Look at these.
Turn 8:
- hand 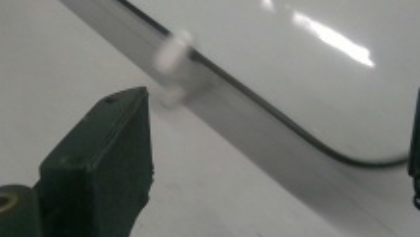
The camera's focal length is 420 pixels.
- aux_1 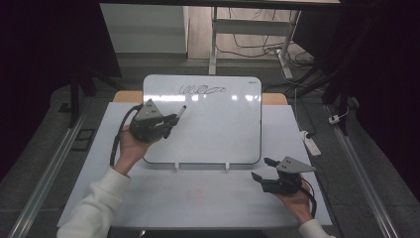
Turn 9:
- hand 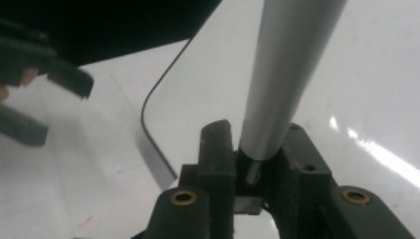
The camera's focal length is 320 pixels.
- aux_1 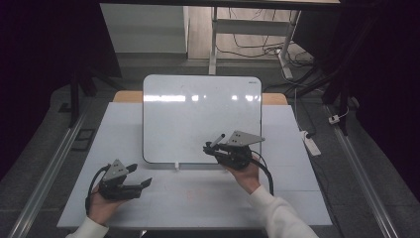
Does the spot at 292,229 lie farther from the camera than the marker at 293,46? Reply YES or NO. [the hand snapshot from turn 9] YES
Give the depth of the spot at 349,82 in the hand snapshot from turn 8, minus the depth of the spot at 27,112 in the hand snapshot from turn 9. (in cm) -23.4 centimeters
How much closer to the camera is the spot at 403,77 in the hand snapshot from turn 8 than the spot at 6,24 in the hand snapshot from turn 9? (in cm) 14.6 centimeters
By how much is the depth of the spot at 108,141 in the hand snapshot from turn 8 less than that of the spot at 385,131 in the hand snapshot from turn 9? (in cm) 8.6 centimeters
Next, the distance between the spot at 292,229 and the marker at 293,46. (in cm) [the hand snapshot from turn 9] 4.5 centimeters
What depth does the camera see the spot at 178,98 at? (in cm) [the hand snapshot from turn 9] 28.9 centimeters
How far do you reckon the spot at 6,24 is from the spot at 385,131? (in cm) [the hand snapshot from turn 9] 31.4 centimeters
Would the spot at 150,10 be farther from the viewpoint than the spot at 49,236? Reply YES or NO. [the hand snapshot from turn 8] YES
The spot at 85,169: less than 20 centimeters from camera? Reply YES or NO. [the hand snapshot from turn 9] NO
